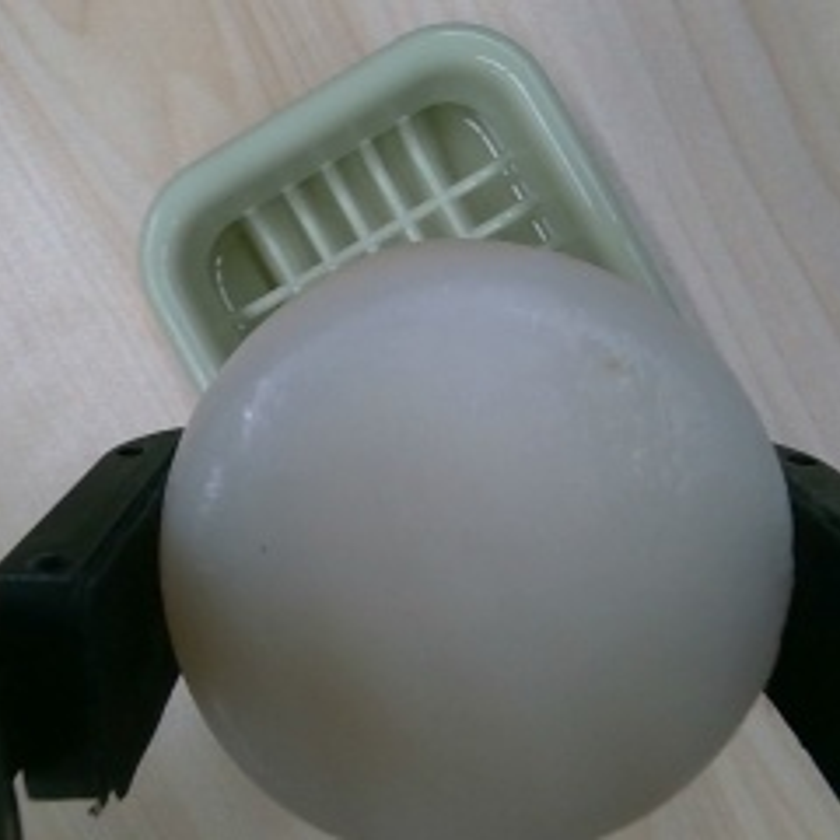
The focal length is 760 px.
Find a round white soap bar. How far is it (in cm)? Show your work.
Pixel: (477, 516)
Opposite edges: (162, 540), (789, 540)
Apparent size = 789 - 162 = 627 px
Actual size ≈ 6.4 cm
Distance from the camera = focal length * actual size / apparent size = 760 * 6.4 / 627 = 7.8 cm
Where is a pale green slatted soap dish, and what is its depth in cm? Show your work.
Pixel: (425, 148)
Opposite edges: (145, 238), (589, 158)
Apparent size = sqrt((589 - 145)^2 + (238 - 158)^2) = 451 px
Actual size ≈ 8.3 cm
Distance from the camera = focal length * actual size / apparent size = 760 * 8.3 / 451 = 14.0 cm
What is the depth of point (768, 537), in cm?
7.6
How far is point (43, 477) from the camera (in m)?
0.180
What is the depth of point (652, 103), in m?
0.168
